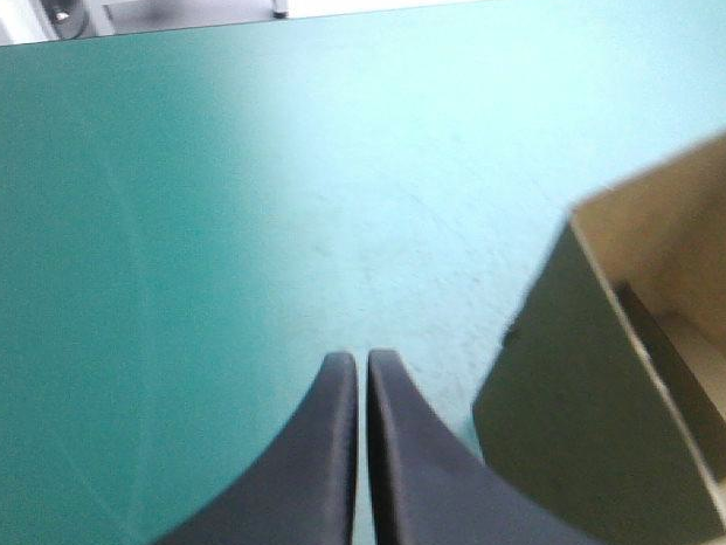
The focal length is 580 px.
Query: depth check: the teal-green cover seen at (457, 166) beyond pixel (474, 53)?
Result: No.
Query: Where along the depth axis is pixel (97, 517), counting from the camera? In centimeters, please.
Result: Somewhere near 32.5 cm.
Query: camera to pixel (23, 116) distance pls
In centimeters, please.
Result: That's 49.7 cm.
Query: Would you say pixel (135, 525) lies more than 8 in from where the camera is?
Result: Yes.
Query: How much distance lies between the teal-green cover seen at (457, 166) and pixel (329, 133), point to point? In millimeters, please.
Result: It comes to 114 mm.
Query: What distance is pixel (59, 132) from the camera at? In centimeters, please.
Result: 48.7 cm from the camera.
